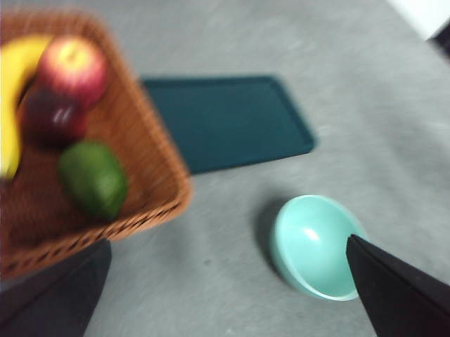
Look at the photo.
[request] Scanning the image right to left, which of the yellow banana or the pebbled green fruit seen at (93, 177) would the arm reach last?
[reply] the yellow banana
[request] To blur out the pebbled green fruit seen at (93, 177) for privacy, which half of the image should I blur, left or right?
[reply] left
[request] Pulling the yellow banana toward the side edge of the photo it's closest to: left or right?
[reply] left
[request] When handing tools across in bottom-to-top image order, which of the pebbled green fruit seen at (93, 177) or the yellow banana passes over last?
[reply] the yellow banana
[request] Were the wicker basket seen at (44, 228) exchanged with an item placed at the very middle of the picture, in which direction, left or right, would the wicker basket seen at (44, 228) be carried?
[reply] right
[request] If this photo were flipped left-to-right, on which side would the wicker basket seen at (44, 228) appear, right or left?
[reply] right
